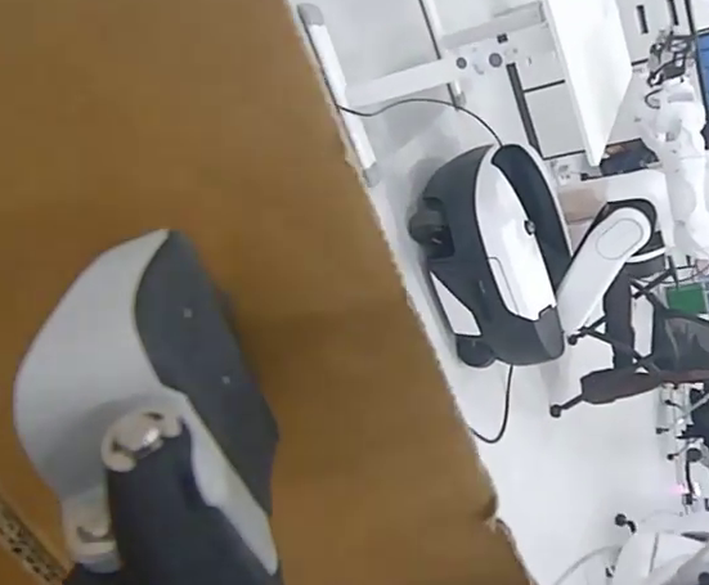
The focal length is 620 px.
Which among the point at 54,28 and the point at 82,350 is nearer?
the point at 82,350

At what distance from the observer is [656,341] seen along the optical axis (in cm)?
246.8

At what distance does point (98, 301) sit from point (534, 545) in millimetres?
2785

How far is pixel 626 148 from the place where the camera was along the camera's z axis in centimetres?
223.0

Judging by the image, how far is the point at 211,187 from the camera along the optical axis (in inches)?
4.80

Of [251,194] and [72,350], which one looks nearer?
[72,350]

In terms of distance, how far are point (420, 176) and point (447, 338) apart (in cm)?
54.8

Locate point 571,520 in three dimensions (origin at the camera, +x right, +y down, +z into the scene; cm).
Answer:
(102.7, 110.6, 286.6)

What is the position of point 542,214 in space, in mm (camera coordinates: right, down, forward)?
(630, -265, 2011)

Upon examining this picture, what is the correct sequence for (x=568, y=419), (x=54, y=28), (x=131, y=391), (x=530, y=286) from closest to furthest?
(x=131, y=391) < (x=54, y=28) < (x=530, y=286) < (x=568, y=419)

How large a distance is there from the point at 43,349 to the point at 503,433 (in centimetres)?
244.1

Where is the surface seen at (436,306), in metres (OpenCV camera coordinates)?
(0.266, 0.047, 2.003)

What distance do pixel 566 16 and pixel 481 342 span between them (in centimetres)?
106.9

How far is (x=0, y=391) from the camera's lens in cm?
15.2

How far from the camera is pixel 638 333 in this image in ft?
8.348

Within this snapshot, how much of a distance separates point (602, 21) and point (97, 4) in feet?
6.123

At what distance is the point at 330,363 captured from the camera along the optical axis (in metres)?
0.133

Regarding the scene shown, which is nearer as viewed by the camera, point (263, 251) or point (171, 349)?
point (171, 349)

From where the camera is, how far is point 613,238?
1753 millimetres

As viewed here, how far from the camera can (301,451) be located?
14.1 centimetres

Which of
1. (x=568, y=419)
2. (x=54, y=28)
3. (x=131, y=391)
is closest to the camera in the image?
(x=131, y=391)

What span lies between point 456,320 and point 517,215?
0.409 metres

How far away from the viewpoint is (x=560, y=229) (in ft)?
6.641
